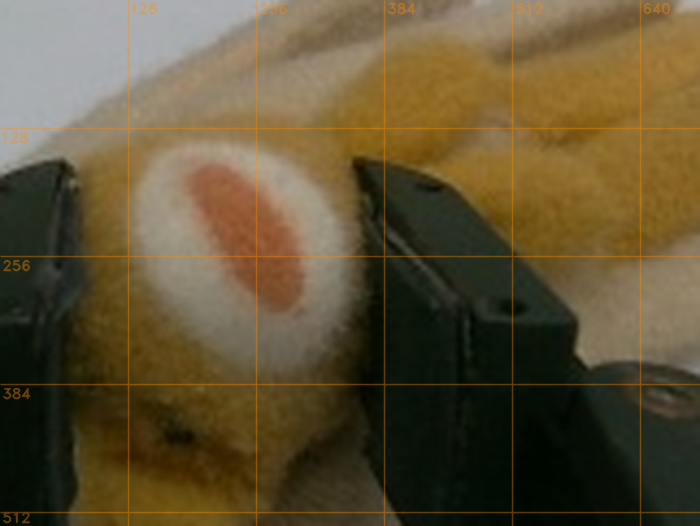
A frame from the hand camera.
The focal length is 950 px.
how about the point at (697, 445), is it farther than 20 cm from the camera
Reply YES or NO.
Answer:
NO
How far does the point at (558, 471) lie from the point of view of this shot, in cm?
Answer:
7.9
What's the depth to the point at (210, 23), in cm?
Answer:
27.3
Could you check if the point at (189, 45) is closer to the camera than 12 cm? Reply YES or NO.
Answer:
NO
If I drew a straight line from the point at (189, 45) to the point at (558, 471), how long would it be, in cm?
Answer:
21.4
